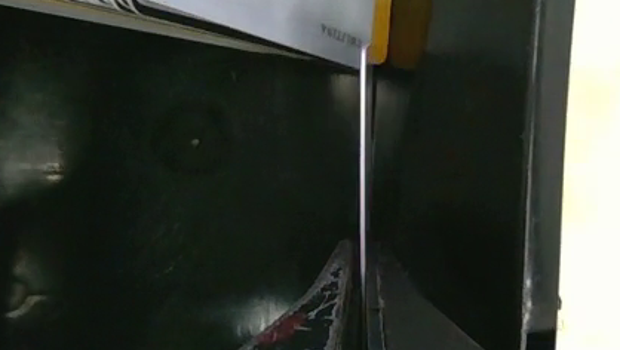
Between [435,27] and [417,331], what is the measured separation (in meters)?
0.080

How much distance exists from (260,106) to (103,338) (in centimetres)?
7.2

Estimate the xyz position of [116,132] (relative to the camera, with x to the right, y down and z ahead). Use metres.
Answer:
(-0.048, -0.011, 0.167)

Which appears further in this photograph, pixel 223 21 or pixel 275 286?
pixel 275 286

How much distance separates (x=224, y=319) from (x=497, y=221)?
8.8 cm

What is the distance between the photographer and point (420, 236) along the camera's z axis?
5.92 inches

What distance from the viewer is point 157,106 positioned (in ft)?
0.553

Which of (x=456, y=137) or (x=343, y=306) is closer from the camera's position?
(x=343, y=306)

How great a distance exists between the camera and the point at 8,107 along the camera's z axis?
15.9 centimetres

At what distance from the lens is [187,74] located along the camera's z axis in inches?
6.69

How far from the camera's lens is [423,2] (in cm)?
15.1

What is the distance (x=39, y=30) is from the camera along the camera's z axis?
16.0 cm

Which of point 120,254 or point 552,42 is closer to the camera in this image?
point 552,42

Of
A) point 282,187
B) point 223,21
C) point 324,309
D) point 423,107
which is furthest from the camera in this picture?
point 282,187

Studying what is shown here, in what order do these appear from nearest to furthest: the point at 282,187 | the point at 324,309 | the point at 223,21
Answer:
1. the point at 324,309
2. the point at 223,21
3. the point at 282,187

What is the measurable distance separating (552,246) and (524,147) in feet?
0.064

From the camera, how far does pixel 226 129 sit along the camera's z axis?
174mm

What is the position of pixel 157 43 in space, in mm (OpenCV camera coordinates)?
(-38, -33, 167)

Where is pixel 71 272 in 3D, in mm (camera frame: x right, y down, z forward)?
(-58, 24, 167)

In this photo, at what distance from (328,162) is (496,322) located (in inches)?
3.02

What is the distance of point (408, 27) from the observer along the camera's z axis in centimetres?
15.8

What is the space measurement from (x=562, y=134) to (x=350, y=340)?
0.178ft

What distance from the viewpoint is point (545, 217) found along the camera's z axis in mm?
115
